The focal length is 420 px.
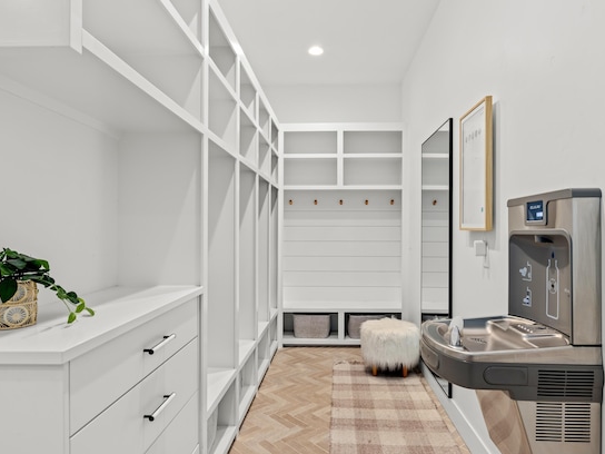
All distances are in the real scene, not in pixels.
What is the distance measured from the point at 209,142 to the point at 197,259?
0.59 m

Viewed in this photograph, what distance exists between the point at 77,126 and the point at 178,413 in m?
1.24

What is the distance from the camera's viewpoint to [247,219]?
3247 mm

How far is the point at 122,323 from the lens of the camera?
1.26 meters

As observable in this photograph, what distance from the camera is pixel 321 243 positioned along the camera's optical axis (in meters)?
4.82

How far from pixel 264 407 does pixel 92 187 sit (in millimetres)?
1974

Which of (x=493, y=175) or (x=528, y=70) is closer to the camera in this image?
(x=528, y=70)

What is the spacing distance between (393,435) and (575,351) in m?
1.60

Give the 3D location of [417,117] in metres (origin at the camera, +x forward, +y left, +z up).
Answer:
(3.93, -1.10, 1.04)

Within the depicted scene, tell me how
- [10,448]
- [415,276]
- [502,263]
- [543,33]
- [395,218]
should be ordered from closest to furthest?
[10,448], [543,33], [502,263], [415,276], [395,218]

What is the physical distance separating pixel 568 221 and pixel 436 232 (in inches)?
73.6

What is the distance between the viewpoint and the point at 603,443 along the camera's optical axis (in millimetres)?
1257

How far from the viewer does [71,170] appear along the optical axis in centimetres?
173

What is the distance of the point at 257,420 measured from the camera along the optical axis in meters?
2.83

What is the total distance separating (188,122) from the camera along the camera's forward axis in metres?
1.75

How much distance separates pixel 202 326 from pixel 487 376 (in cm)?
125

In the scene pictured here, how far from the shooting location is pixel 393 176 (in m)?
4.75

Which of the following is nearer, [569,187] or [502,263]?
[569,187]

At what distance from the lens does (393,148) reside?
187 inches

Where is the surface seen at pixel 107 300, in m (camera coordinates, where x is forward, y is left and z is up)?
(1.64, 0.74, -0.28)

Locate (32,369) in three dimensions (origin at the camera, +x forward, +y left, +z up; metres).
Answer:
(1.01, 0.63, -0.33)

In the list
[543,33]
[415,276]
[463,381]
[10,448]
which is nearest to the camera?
[10,448]

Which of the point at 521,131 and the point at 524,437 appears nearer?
the point at 524,437
